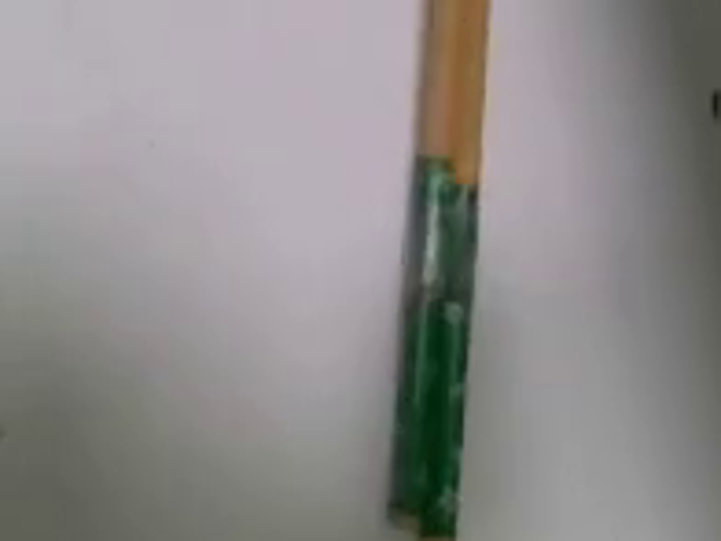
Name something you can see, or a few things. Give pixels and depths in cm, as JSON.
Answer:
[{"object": "chopstick", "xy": [446, 71], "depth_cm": 22.4}]

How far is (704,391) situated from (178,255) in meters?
0.113

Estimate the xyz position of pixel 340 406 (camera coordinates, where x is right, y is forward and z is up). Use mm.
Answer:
(-4, 220, -25)

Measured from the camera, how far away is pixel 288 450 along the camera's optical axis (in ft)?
0.711

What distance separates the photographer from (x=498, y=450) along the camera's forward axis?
0.231m

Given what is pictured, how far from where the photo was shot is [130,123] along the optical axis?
0.665ft

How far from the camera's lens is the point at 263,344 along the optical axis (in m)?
0.214

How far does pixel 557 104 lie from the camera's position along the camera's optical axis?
232mm

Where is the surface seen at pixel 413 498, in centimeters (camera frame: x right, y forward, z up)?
(1.0, 22.5, -4.2)

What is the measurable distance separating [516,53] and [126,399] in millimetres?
98

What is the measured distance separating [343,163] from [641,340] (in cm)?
7.2

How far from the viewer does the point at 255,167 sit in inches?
8.32

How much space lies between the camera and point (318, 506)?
21.9 centimetres

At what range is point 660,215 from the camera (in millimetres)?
242

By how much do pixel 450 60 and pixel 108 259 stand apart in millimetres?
74
